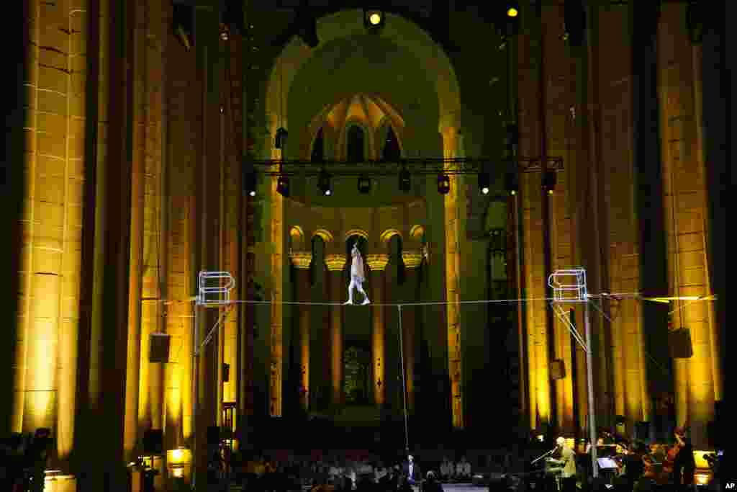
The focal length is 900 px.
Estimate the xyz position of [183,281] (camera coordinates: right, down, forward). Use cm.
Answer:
(-403, 77, 1973)

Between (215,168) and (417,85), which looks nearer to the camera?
(215,168)

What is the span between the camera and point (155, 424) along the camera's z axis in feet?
57.4

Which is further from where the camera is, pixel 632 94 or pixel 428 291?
pixel 428 291

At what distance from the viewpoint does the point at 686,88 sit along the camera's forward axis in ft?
50.2

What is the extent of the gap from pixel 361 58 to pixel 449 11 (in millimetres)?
4542

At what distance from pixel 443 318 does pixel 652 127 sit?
14078 mm

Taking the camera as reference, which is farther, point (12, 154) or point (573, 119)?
point (573, 119)

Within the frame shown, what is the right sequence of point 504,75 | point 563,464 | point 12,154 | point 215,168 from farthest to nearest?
point 504,75 > point 215,168 > point 563,464 > point 12,154

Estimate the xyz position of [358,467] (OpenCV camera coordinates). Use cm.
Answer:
(-27, 568, 2312)

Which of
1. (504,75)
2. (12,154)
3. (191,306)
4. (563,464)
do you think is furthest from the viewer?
(504,75)

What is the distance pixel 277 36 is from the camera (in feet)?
103

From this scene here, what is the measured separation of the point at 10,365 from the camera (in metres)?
11.0

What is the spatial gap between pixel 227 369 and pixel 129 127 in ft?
37.5

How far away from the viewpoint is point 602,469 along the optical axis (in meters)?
14.9

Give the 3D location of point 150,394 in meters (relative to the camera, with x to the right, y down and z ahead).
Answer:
(-4.22, 2.87, 17.45)

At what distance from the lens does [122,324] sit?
13656 millimetres

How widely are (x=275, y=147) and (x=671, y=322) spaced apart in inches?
661

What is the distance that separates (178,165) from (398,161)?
24.4 ft

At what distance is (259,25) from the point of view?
103 feet

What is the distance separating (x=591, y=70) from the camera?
1977cm

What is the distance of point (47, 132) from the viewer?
12.1 meters

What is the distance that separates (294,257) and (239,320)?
8.06 m
